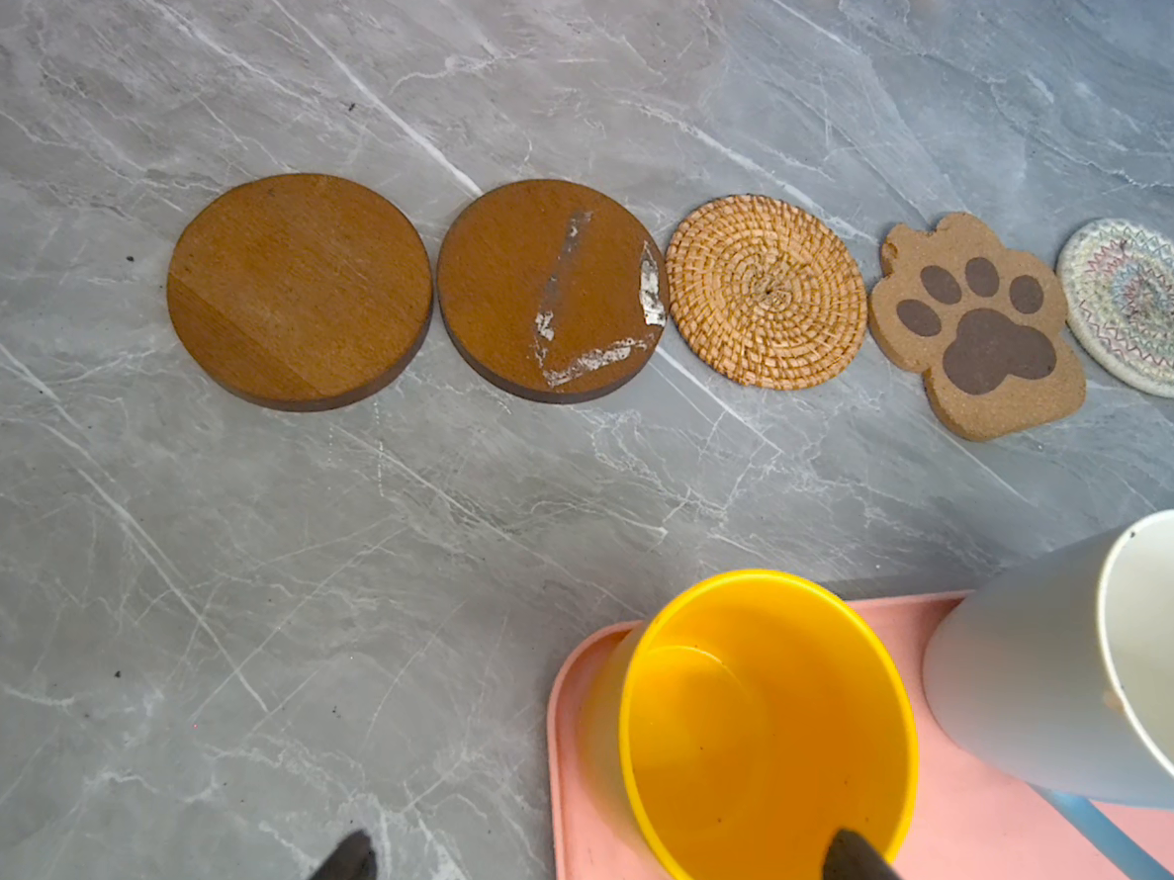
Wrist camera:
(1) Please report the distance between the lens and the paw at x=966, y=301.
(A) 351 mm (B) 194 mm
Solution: A
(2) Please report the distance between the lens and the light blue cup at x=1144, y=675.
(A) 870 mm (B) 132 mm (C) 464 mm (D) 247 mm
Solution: D
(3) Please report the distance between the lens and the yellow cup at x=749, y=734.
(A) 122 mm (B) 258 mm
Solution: B
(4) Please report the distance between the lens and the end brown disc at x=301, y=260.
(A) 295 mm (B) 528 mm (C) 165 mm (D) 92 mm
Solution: A
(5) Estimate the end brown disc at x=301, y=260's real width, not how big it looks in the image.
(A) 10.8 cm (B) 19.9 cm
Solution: A
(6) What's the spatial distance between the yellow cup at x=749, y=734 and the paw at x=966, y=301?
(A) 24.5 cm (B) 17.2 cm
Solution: A
